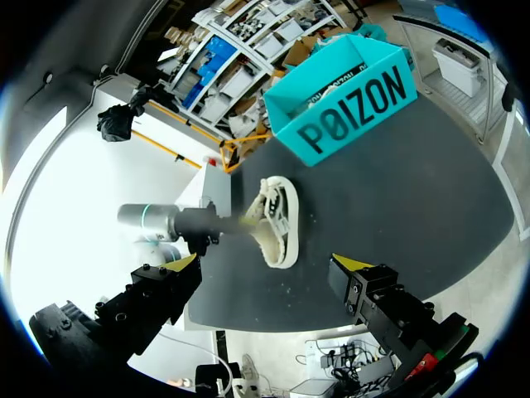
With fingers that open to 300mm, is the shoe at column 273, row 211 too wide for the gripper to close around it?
no

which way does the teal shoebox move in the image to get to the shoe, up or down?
down

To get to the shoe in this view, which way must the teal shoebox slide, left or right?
left

